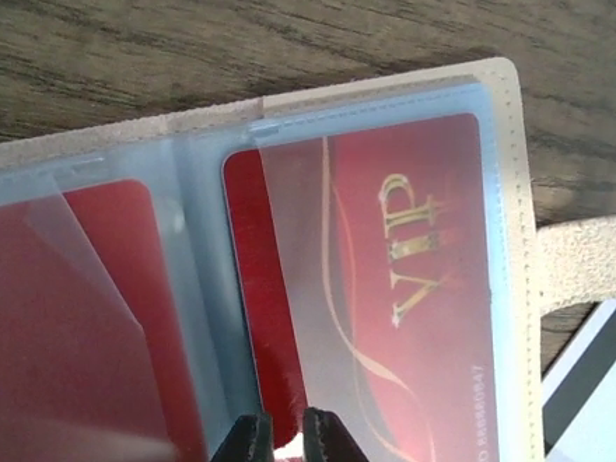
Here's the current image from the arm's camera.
1. Please tell me the depth of the spot at (177, 4) as seen from the camera. Report lengths in meters. No need to be exact. Answer in JSON.
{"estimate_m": 0.09}
2. Give me the direct distance from the spot at (137, 199) to the spot at (356, 394). Report lengths in meters. No need to be exact. Answer in JSON.
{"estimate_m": 0.06}
3. What distance separates the spot at (612, 430) from the spot at (44, 136) (meters)? No need to be exact. Answer in JSON.
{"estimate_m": 0.16}
4. For this image, determine the depth of the spot at (602, 14). Report lengths in meters. No need to be exact. Answer in JSON.
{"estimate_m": 0.13}
5. Compared with the spot at (137, 199), is the spot at (612, 430) closer to the camera? Answer in JSON.
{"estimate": false}
